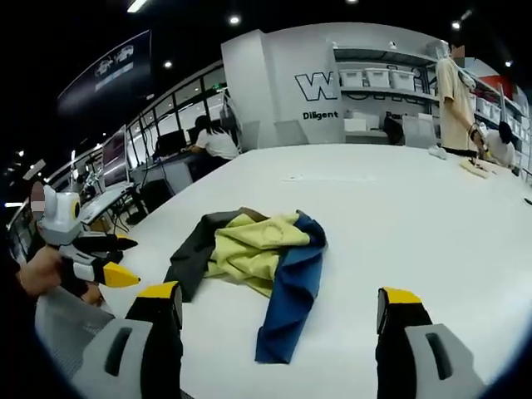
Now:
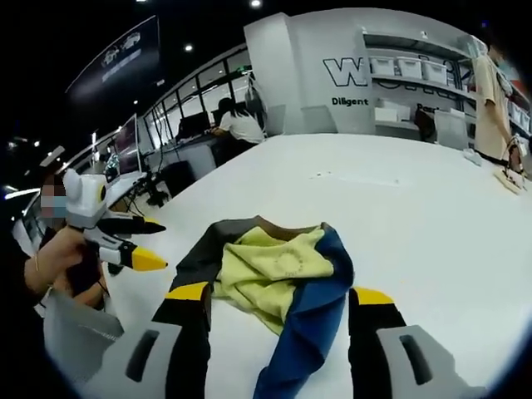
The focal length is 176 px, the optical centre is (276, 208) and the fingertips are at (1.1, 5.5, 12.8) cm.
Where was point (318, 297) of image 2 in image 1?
[299, 257]
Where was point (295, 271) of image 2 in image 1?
[278, 239]
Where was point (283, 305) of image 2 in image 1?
[271, 265]
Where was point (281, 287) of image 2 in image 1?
[267, 255]
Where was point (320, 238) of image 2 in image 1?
[297, 219]
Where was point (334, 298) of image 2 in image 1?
[313, 256]
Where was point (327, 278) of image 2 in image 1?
[305, 246]
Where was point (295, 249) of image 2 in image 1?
[276, 224]
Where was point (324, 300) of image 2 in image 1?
[304, 257]
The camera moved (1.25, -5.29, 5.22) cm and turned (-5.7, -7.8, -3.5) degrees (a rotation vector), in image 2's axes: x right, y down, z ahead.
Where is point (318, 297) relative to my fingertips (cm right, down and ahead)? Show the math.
In image 1: (299, 257)
Lens distortion: too large to triangulate
Depth ≈ 17.0 cm
Right of the camera ≈ 4.6 cm
Down from the camera ≈ 9.7 cm
Offset = (right, down, depth) - fingertips = (4.6, 9.7, 17.0) - (1.1, 5.5, 12.8) = (3.5, 4.2, 4.2) cm
Would the fingertips close on that exact spot? no
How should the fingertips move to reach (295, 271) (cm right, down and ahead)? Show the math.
In image 1: (278, 239)
Lens distortion: small
With the camera's turn undone = (278, 239) rotated by (5.7, 7.8, 3.5) degrees = (301, 222)
Shift in y = 222 - 271 = -49 px
Pixels from centre = 222 - 208 = 14 px
Depth = (focal length * move down - pixels from centre * move ahead) / shift = (176 * (-5.29) - 14 * 5.22) / (-49) = (-931.04 - 73.08) / (-49) = -1004.12 / (-49) = 20.5 cm
Right of the camera ≈ 2.3 cm
Down from the camera ≈ 7.7 cm
Offset = (right, down, depth) - fingertips = (2.3, 7.7, 20.5) - (1.1, 5.5, 12.8) = (1.2, 2.2, 7.7) cm
Would the fingertips close on that exact spot? no
